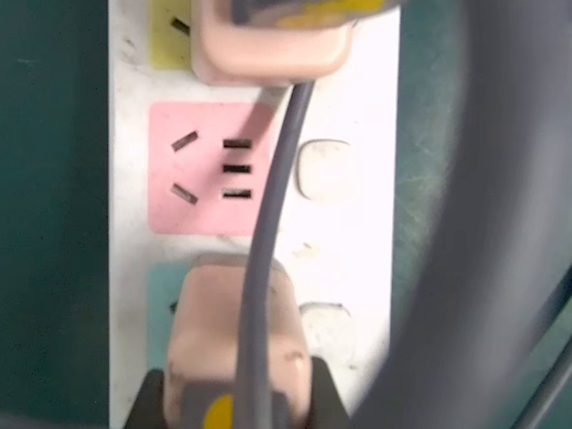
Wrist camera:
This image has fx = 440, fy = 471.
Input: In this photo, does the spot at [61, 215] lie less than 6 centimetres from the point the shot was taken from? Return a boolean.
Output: False
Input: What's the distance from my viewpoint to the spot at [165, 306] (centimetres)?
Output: The camera is 12.2 centimetres from the spot at [165, 306].
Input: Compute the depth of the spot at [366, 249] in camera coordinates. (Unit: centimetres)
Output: About 12.4 centimetres.
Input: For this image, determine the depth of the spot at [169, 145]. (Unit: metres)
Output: It's roughly 0.112 metres from the lens.
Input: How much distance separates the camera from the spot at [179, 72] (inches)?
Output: Depth: 4.3 inches.
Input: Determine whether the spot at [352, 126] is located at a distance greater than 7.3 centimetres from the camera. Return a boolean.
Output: True
